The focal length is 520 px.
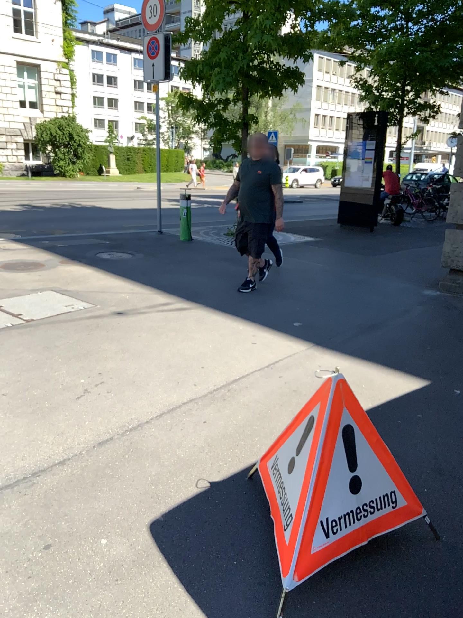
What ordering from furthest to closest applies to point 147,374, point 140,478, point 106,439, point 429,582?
point 147,374, point 106,439, point 140,478, point 429,582

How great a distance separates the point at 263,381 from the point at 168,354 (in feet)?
2.46

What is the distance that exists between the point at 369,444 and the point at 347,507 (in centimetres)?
23

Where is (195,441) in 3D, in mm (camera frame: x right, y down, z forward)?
(-187, 678, 2607)

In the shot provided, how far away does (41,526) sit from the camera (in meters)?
1.98

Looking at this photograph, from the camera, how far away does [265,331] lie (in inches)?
171

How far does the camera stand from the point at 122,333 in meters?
4.09

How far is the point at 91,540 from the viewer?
6.32ft

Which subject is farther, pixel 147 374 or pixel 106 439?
pixel 147 374

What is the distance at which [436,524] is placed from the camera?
83.7 inches

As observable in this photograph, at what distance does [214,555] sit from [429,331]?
3.32m

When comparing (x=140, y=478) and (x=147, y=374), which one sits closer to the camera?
(x=140, y=478)

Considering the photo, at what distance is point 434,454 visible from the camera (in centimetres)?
263

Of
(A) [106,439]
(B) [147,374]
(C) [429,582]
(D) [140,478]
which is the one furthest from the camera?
(B) [147,374]

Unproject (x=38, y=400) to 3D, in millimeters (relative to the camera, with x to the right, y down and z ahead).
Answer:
(-1102, 531, 2936)

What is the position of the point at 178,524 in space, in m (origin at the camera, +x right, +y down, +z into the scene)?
(-0.21, 0.85, 2.04)

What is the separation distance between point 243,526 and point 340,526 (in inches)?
17.3

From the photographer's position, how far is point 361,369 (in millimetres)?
3662

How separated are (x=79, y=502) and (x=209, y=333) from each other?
2199mm

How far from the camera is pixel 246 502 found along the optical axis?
7.10ft

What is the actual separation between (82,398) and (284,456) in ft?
4.95

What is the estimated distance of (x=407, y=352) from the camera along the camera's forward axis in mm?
4047
